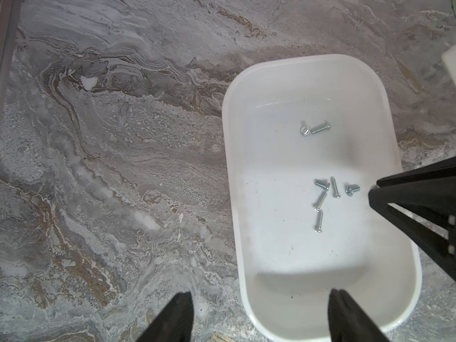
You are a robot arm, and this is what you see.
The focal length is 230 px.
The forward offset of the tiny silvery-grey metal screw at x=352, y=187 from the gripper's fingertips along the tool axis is 169 mm.
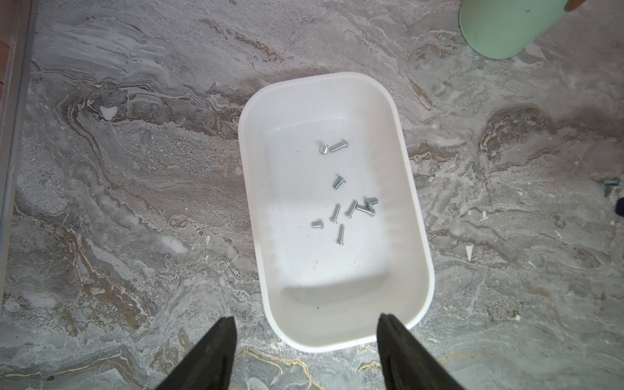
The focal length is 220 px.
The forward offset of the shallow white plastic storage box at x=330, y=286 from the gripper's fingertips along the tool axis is 124 mm.
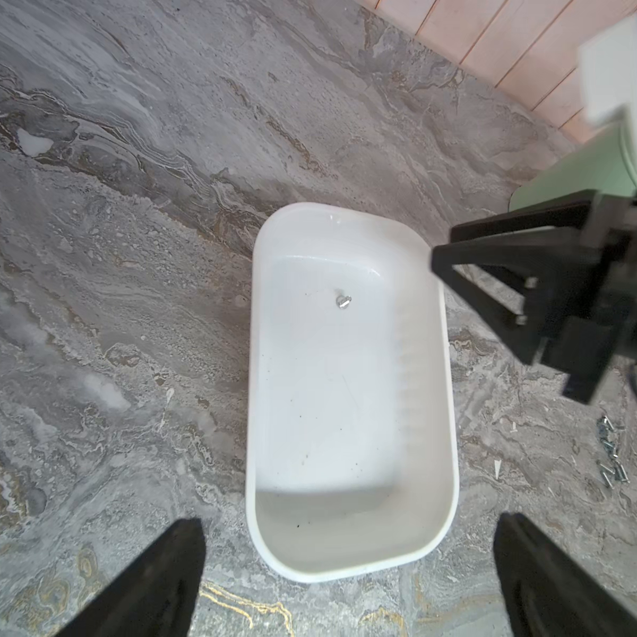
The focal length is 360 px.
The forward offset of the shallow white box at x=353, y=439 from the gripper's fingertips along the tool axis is 172 mm.
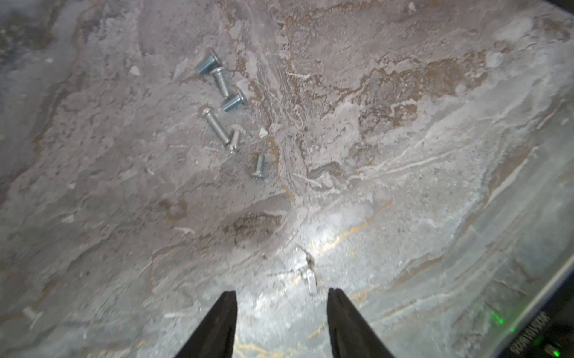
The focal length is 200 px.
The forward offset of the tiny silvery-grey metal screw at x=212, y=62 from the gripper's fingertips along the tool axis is 76 mm.
